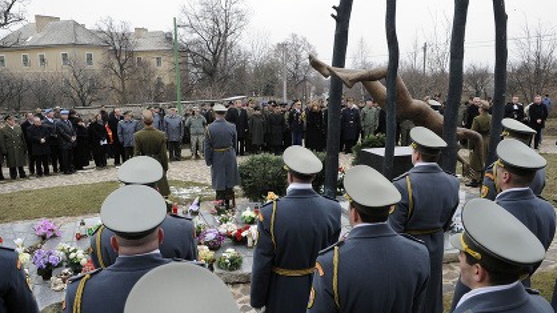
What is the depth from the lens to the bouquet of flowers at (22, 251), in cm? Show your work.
Opposite edges: (16, 238), (27, 263)
Real size across the line of sight ≈ 33.5 cm
Size in the image = √((27 - 16)² + (263 - 238)²) = 27 px
Focal length ≈ 500 px
Depth = focal length × real size / size in the image = 500 × 33.5 / 27 = 620.4 cm
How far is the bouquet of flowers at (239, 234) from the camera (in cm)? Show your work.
Opposite edges: (226, 234), (250, 226)
Real size across the line of sight ≈ 38.4 cm
Size in the image = √((250 - 226)² + (234 - 226)²) = 25 px
Depth = focal length × real size / size in the image = 500 × 38.4 / 25 = 768.0 cm
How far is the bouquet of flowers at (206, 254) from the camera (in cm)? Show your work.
Opposite edges: (206, 246), (206, 265)
Real size across the line of sight ≈ 25.7 cm
Size in the image = 265 - 246 = 19 px
Depth = focal length × real size / size in the image = 500 × 25.7 / 19 = 676.3 cm
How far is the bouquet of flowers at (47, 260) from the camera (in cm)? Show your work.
Opposite edges: (32, 259), (62, 259)
Real size across the line of sight ≈ 39.3 cm
Size in the image = 62 - 32 = 30 px
Depth = focal length × real size / size in the image = 500 × 39.3 / 30 = 655.0 cm
